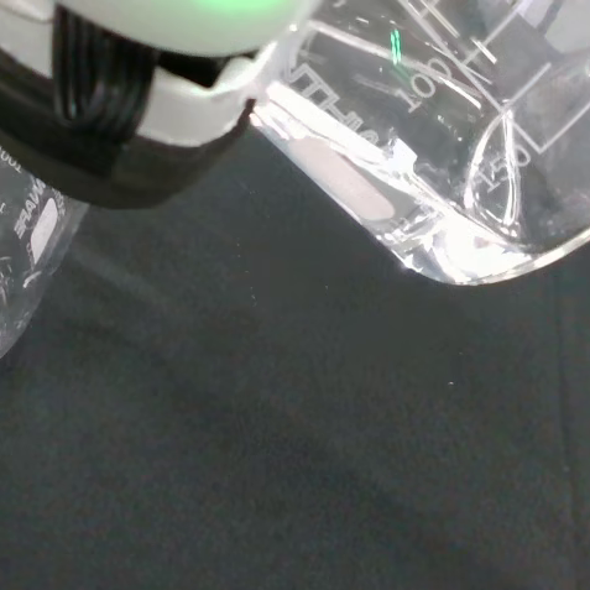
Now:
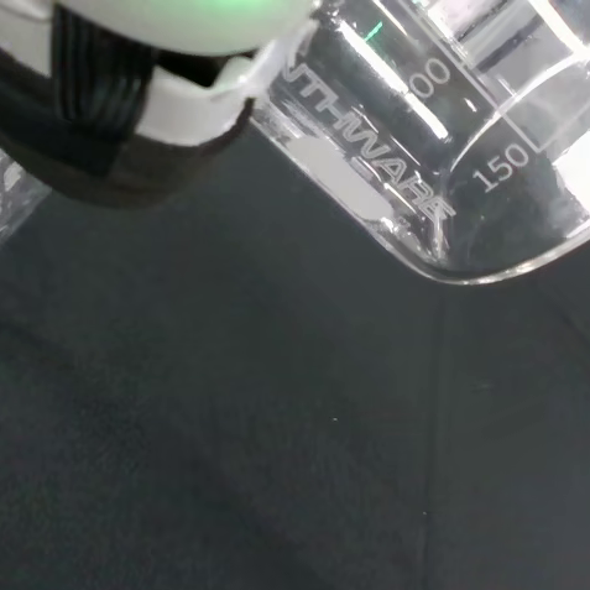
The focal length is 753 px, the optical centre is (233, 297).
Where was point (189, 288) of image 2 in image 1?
[274, 270]
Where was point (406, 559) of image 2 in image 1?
[553, 519]
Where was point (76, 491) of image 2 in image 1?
[186, 483]
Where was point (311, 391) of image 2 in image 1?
[419, 357]
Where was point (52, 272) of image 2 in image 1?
[133, 273]
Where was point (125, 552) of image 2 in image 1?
[245, 539]
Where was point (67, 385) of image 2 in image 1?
[163, 380]
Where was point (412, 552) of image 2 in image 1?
[559, 511]
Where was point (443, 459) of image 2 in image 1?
[579, 411]
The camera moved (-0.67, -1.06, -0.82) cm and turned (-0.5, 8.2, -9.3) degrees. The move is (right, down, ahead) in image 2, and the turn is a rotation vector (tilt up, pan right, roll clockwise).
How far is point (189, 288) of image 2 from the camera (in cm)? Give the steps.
Match in image 1: (274, 270)
Lens distortion: small
With the camera's turn undone = (274, 270) rotated by (0.5, -8.2, 9.3) degrees = (171, 262)
Disparity in y = 262 - 288 = -26 px
Pixels from centre = 262 - 297 = -35 px
Depth = (focal length · move down - pixels from centre · move ahead) / disparity = (753 · (-1.06) - (-35) · (-0.82)) / (-26) = (-798.18 - 28.7) / (-26) = -826.88 / (-26) = 31.8 cm
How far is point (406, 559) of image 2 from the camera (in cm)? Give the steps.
Match in image 1: (553, 519)
Lens distortion: small
With the camera's turn undone = (553, 519) rotated by (0.5, -8.2, 9.3) degrees = (395, 540)
Disparity in y = 540 - 559 = -19 px
Pixels from centre = 540 - 297 = 243 px
Depth = (focal length · move down - pixels from centre · move ahead) / disparity = (753 · (-1.06) - 243 · (-0.82)) / (-19) = (-798.18 - (-199.26)) / (-19) = -598.92 / (-19) = 31.5 cm
